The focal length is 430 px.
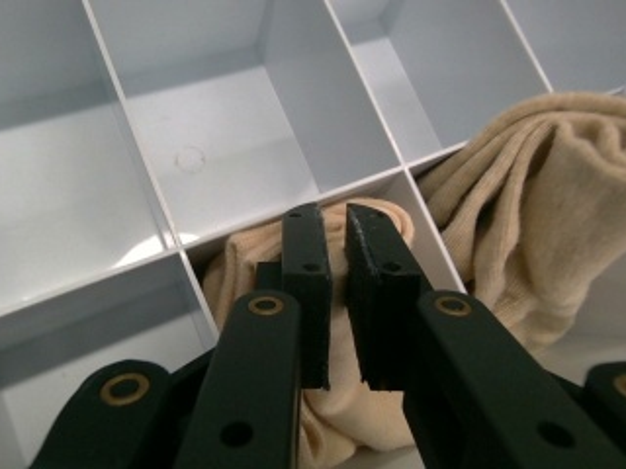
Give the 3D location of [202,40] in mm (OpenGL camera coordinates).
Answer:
(-41, 71, -153)

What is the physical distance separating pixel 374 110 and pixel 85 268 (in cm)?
10.4

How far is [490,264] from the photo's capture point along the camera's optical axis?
0.368 feet

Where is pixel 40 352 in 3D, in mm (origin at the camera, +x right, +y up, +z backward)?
(-84, -36, -125)

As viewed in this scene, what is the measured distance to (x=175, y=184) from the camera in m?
0.15

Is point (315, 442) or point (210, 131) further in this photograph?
point (210, 131)

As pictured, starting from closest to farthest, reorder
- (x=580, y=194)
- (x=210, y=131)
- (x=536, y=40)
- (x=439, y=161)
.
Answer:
(x=580, y=194) < (x=439, y=161) < (x=210, y=131) < (x=536, y=40)

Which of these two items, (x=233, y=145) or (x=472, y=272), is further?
(x=233, y=145)

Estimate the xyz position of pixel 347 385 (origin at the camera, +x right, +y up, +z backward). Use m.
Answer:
(0.008, -0.035, -0.097)

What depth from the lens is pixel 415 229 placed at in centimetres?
11.5

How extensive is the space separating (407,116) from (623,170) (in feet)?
0.33

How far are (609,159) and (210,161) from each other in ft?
0.40

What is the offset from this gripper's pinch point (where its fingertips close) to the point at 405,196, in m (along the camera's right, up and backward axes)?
(0.021, 0.012, -0.003)

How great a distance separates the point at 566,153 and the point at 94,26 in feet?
0.38

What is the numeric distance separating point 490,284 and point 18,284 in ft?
0.46

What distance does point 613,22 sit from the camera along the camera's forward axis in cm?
16.7

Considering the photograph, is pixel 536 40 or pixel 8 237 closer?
pixel 8 237

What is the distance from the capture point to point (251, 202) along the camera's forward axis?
0.16 m

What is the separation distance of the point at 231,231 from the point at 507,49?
114 millimetres

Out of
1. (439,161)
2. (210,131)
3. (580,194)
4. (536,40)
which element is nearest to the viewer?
(580,194)

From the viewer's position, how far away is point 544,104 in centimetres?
11.3

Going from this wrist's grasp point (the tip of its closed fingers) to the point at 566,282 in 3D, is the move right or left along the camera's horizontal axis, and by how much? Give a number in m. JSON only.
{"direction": "right", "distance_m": 0.062}

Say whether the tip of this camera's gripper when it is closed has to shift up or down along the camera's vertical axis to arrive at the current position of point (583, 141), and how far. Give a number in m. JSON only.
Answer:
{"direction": "up", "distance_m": 0.023}

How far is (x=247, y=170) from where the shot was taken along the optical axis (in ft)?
0.52

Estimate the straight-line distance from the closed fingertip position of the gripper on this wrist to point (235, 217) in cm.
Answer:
5.3

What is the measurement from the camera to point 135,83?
0.505ft

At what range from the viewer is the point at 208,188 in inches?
6.03
